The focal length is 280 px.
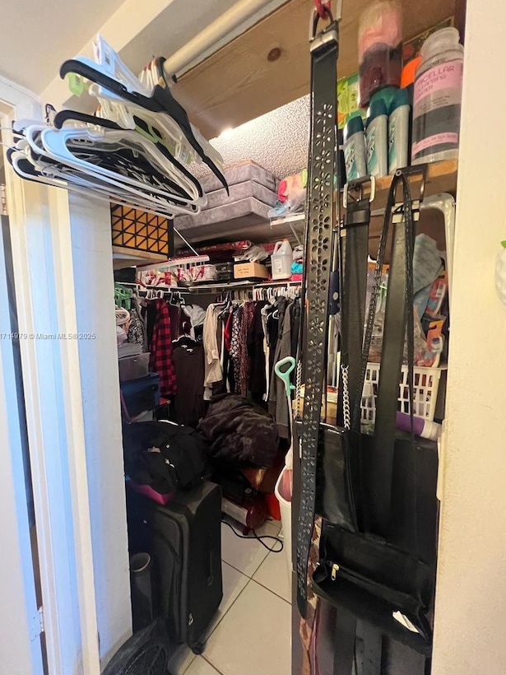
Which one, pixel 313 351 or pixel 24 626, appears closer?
pixel 313 351

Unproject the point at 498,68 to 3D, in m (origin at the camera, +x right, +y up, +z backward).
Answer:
(0.27, 0.30, -0.32)

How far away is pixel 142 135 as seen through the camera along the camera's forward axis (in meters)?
0.59

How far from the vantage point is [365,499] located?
0.52 m

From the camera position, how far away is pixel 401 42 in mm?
518

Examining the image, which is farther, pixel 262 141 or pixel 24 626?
pixel 262 141

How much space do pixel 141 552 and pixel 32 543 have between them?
373mm

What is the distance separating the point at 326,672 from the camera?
0.64 meters

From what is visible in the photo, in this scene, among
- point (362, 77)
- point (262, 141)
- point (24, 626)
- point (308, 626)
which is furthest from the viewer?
point (262, 141)

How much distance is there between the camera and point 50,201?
788mm

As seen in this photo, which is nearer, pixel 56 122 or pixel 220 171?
pixel 56 122

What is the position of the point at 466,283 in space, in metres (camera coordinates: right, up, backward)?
(0.26, 0.07, -0.35)

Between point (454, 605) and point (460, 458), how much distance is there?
201 millimetres

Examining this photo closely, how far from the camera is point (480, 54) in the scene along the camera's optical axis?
0.32m

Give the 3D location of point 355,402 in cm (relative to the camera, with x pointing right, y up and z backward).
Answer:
(19, -12, -52)

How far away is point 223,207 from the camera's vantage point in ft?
6.17

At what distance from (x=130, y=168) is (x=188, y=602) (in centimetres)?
144

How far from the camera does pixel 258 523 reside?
70.1 inches

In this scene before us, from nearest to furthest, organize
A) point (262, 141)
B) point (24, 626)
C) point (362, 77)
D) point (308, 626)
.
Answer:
point (362, 77) < point (308, 626) < point (24, 626) < point (262, 141)

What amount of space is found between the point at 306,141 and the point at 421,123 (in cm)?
125

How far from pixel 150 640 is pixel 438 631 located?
99 centimetres

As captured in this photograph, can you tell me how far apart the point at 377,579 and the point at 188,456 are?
807mm

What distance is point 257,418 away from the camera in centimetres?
173
